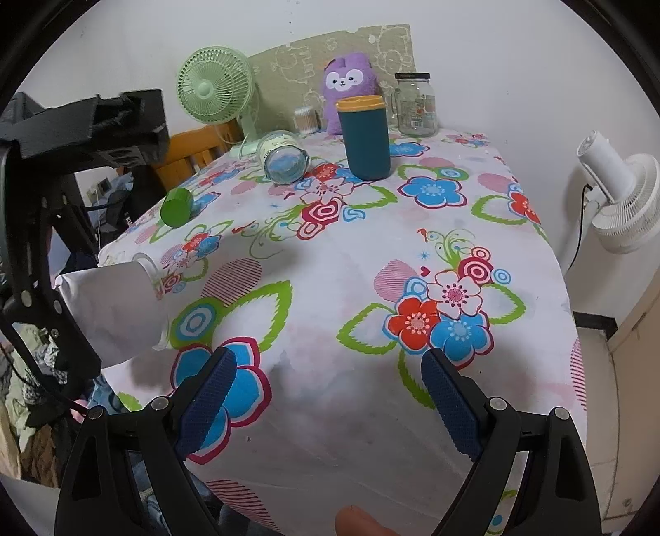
[request] Quick one: depth of the tablecloth at [371, 256]? Tell me briefly. Write "skip" for anything that's not in the picture.
[reply] 19.8cm, roughly.
[request] At which pixel can you see the teal tumbler, and how far away, in cm? Write "skip" for anything that's not in the picture.
[reply] [366, 138], 26.2cm
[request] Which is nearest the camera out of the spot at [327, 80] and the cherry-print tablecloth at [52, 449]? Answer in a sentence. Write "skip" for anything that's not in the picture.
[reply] skip
[request] distance from camera to the green desk fan? Answer in a sentence. Write "skip" for anything that's not in the picture.
[reply] Its depth is about 41.3cm.
[request] Find a purple plush. Give the pixel, then the depth in cm. Write "skip" for anything that's not in the picture.
[reply] [349, 89], 44.0cm
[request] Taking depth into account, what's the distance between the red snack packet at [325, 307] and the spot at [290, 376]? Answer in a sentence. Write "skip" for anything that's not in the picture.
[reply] skip
